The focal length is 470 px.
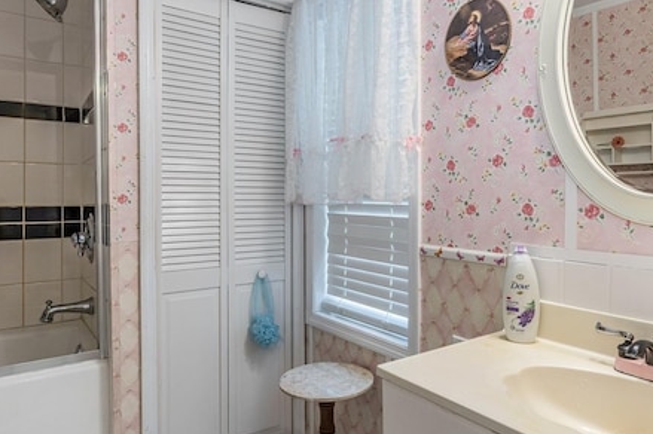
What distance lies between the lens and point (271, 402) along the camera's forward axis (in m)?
2.31

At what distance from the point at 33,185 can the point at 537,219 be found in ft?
7.79

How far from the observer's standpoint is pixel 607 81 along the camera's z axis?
3.60ft

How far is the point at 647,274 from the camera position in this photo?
1031 millimetres

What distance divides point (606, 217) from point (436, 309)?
65cm

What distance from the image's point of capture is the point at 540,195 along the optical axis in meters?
1.24

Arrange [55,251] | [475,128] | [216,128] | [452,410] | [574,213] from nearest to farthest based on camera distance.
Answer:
[452,410], [574,213], [475,128], [216,128], [55,251]

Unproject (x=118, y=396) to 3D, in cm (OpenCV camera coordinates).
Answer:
(-79, 68, 186)

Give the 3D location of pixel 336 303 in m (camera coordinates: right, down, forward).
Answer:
(0.05, 0.40, 2.16)

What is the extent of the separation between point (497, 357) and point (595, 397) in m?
0.22

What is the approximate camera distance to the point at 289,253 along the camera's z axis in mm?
2313

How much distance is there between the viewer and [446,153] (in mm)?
1513

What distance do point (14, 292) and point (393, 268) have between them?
189cm

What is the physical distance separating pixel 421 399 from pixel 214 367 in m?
1.39

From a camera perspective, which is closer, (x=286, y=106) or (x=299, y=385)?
(x=299, y=385)

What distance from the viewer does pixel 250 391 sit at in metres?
2.25

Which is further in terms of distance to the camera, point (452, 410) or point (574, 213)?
point (574, 213)

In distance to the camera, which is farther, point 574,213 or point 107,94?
point 107,94

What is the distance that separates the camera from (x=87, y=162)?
211cm

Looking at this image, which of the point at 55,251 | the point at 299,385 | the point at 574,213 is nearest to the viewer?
the point at 574,213

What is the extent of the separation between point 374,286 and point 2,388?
1344mm

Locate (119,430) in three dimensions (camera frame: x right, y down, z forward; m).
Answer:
(-0.78, 0.81, 1.86)

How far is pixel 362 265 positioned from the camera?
200 cm
